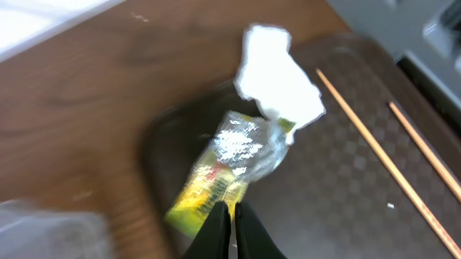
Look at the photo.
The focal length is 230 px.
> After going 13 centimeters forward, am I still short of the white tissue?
yes
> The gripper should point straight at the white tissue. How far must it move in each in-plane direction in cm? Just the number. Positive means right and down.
(+4.4, -0.7)
